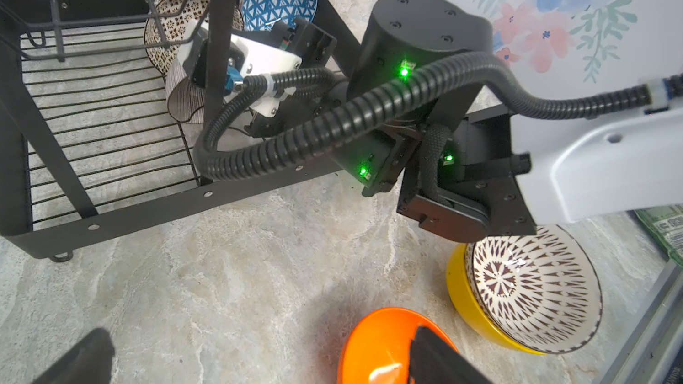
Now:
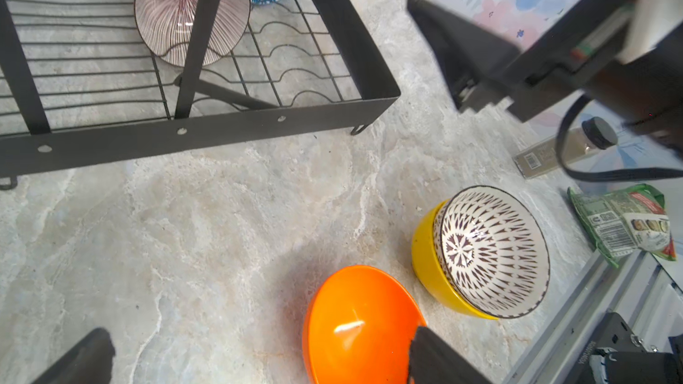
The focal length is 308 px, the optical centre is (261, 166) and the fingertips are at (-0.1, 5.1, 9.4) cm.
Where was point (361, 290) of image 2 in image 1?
[393, 331]
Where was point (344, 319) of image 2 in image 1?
[379, 363]
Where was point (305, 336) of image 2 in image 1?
[340, 381]
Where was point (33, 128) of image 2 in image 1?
[82, 212]
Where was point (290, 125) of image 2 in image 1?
[309, 171]
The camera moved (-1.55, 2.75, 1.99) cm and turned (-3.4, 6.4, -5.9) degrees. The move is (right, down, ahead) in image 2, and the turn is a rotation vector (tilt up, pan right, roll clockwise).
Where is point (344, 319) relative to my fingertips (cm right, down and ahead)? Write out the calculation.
Match in image 1: (379, 363)
Lens distortion: small, but non-square pixels can throw off triangulation
Estimated depth ≈ 27.2 cm
Right of the camera ≈ 7.3 cm
Down from the camera ≈ 12.7 cm
Offset = (right, down, depth) - fingertips = (7.3, 12.7, 27.2) - (-0.1, 5.1, 9.4) = (7.4, 7.6, 17.8) cm
Would the fingertips close on that exact spot? no
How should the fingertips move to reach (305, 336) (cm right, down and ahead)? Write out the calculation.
Match in image 1: (340, 381)
Lens distortion: small
With the camera's turn undone = (340, 381) rotated by (3.4, -6.4, 5.9) degrees = (282, 356)
Parallax in x = 282 - 305 = -23 px
Pixels from centre = 282 - 261 = 21 px
Depth = (focal length * move right - pixels from centre * move ahead) / parallax = (308 * (-1.55) - 21 * 1.99) / (-23) = (-477.4 - 41.79) / (-23) = -519.19 / (-23) = 22.6 cm
Right of the camera ≈ 3.2 cm
Down from the camera ≈ 11.6 cm
Offset = (right, down, depth) - fingertips = (3.2, 11.6, 22.6) - (-0.1, 5.1, 9.4) = (3.3, 6.5, 13.2) cm
Would the fingertips close on that exact spot? no
